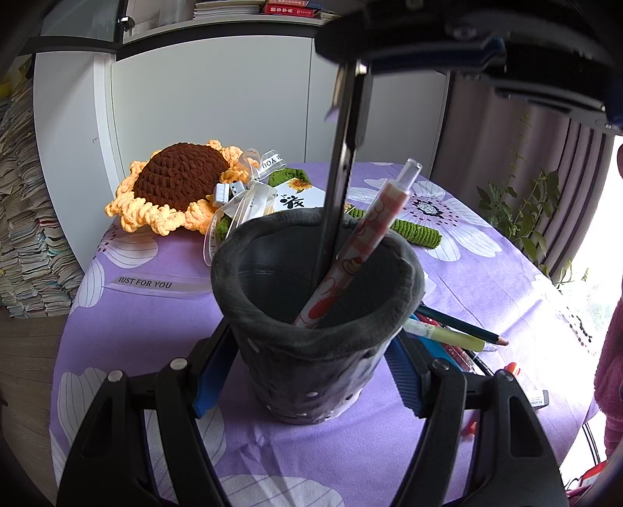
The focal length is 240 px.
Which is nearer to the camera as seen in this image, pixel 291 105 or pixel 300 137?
pixel 291 105

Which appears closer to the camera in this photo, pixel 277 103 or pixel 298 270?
pixel 298 270

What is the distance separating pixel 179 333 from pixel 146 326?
0.033 meters

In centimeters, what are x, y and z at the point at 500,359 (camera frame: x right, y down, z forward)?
(15.9, 8.8, 14.1)

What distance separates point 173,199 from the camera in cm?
22.1

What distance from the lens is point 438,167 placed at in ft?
2.726

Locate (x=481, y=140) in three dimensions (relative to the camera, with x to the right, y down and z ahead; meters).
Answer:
(0.594, -0.403, 0.615)

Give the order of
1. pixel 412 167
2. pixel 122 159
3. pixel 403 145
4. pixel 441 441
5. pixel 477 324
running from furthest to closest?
pixel 403 145
pixel 122 159
pixel 477 324
pixel 412 167
pixel 441 441

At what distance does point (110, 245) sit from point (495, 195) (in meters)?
0.758

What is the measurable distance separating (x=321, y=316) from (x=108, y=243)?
289 mm

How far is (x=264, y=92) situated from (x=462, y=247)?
0.551 meters

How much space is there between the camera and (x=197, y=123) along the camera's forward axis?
0.475 metres

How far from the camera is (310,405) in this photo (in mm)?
83

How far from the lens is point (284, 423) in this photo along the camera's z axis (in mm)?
112

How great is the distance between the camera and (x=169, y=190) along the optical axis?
0.717 feet

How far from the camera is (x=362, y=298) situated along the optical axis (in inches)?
4.14

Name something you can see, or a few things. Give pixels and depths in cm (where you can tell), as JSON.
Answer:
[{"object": "crochet sunflower", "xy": [175, 183], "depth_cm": 22.0}, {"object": "dark metallic pen", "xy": [341, 183]}, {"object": "red-and-white patterned pen", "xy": [362, 242], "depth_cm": 8.5}, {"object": "purple flowered tablecloth", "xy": [148, 320], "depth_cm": 15.5}, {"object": "potted plant", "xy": [518, 211]}, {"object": "card", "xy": [298, 199], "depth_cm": 25.3}]

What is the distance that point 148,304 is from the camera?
0.167 m
